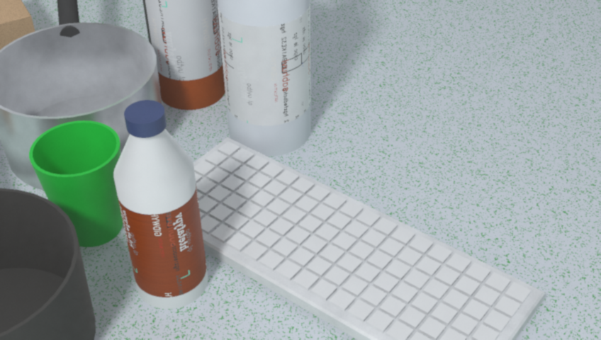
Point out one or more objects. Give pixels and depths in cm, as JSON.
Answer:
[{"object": "pot", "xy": [71, 82], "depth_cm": 95.7}, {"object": "keyboard", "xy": [349, 256], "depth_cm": 75.9}]

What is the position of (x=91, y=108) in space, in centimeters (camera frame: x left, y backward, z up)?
(23.1, -95.4, 6.8)

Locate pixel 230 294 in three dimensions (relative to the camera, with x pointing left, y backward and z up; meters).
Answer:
(0.061, -0.750, -0.108)

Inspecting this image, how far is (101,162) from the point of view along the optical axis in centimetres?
80.3

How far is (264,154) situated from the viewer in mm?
891

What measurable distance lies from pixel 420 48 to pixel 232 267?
0.413 metres

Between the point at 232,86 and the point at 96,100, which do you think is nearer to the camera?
the point at 232,86

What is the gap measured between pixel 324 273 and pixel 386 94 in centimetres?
29.5

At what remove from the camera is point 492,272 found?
74.7 centimetres

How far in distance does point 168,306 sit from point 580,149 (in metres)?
0.454

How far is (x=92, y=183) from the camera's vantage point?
739mm

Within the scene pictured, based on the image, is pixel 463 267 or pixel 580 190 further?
pixel 580 190

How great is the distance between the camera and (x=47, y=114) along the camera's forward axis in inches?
37.29

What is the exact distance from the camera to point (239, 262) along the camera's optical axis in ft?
2.500

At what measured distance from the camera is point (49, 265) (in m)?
0.761

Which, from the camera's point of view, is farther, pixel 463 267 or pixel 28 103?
pixel 28 103

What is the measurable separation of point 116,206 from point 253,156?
15.5cm

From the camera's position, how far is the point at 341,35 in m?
1.069
